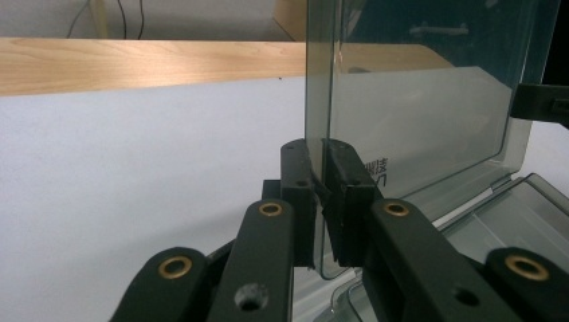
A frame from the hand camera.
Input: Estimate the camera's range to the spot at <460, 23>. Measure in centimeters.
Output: The camera is 16.5 centimeters from the spot at <460, 23>.
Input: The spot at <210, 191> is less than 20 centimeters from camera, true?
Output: Yes.
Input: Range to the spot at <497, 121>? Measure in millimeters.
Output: About 211 millimeters from the camera.
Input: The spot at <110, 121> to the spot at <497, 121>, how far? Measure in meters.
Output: About 0.265 meters.
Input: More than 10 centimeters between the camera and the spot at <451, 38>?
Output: Yes.
